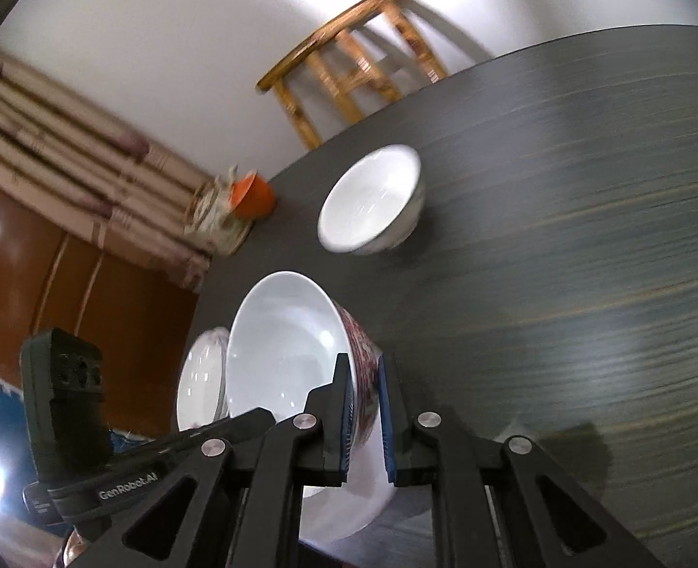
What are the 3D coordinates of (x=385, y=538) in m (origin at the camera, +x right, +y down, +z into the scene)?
(0.025, 0.192, 0.163)

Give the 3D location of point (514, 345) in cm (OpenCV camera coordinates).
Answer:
(10.9, 4.1, 17.3)

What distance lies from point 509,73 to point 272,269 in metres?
0.438

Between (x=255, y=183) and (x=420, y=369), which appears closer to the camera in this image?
(x=420, y=369)

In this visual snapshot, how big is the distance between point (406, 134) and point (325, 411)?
0.370 m

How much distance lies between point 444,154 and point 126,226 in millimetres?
954

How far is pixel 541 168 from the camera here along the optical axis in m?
0.205

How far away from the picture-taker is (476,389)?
17.9 centimetres

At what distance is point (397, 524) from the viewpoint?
164 mm

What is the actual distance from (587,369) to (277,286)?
191 mm

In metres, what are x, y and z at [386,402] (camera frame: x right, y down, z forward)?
(0.011, 0.036, 0.085)

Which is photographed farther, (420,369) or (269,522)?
(420,369)

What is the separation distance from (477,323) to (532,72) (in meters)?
0.325

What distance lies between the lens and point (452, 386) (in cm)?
19.1

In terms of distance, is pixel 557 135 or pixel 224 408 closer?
pixel 557 135

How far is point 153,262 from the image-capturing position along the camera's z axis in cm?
88.6

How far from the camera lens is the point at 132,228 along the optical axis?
777 mm

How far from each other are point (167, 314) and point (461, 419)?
1.133m

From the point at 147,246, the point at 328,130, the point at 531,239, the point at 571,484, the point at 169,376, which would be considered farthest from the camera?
the point at 169,376

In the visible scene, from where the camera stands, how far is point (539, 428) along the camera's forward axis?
0.138 metres

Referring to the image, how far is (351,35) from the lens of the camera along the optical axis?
1.444ft

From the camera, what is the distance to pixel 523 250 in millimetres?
194

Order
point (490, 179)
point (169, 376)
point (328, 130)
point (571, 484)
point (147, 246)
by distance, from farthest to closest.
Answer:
point (169, 376)
point (147, 246)
point (328, 130)
point (490, 179)
point (571, 484)
